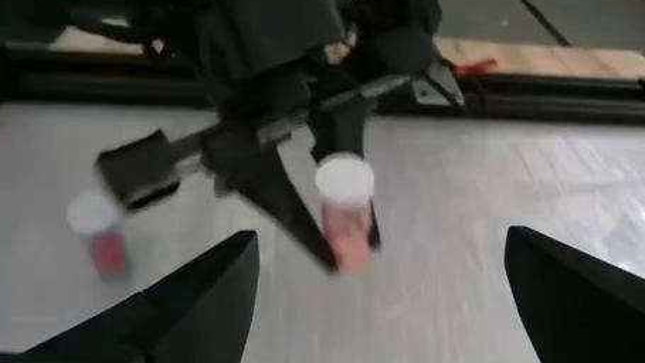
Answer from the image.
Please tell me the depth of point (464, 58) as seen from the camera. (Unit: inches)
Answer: About 21.8 inches
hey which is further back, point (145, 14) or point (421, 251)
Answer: Point (421, 251)
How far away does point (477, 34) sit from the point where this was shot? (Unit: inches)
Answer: About 101.6 inches
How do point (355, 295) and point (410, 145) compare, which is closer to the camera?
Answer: Point (355, 295)
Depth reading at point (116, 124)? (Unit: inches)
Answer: About 16.6 inches
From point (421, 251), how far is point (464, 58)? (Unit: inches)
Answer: About 12.2 inches
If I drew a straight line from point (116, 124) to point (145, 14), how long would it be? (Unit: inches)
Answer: About 9.0 inches
